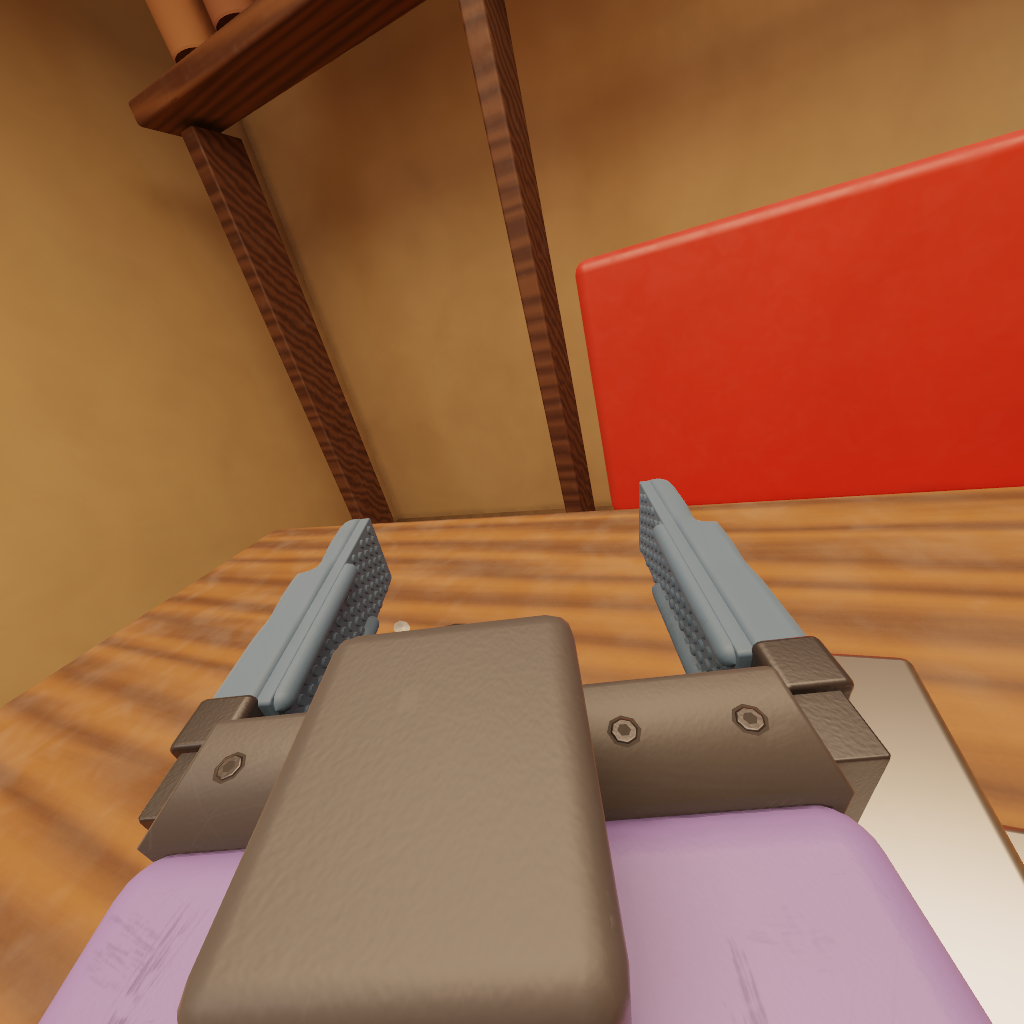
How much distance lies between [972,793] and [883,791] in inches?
0.62

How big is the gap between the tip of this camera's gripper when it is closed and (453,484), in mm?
2322

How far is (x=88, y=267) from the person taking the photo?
4.545 ft

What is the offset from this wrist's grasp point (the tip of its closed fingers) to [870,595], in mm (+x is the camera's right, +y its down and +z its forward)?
(224, 44, 110)

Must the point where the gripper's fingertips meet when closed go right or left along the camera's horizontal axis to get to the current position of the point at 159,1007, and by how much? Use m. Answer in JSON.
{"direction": "left", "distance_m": 0.035}

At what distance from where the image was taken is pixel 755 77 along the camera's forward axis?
1328 mm

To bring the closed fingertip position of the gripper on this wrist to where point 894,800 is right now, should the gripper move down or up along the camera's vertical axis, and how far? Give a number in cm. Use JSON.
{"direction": "down", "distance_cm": 5.4}

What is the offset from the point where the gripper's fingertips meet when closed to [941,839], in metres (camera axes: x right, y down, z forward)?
(0.086, 0.057, -0.073)

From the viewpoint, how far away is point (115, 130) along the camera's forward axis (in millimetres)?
1472

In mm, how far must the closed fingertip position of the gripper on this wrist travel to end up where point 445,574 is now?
270

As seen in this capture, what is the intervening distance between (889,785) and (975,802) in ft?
0.04

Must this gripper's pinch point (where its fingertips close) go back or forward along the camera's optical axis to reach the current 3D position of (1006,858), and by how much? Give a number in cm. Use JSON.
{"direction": "back", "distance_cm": 7.8}

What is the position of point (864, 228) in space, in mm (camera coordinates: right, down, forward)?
(541, -435, 664)

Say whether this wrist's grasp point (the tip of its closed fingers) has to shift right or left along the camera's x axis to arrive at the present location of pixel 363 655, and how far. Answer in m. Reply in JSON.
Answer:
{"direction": "left", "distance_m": 0.017}

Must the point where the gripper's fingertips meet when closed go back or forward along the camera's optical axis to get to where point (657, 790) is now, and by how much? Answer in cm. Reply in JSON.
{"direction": "back", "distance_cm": 10.3}

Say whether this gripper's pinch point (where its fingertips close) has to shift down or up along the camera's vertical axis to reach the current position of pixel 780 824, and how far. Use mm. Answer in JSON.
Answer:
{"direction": "down", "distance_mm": 29}

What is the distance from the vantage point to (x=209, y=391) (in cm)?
170.8

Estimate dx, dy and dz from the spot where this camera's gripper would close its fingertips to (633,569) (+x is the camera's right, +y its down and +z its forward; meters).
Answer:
(0.100, 0.039, 0.192)

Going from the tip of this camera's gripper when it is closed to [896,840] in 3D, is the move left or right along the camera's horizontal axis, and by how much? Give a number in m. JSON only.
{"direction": "right", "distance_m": 0.078}

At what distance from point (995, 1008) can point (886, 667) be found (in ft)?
0.23
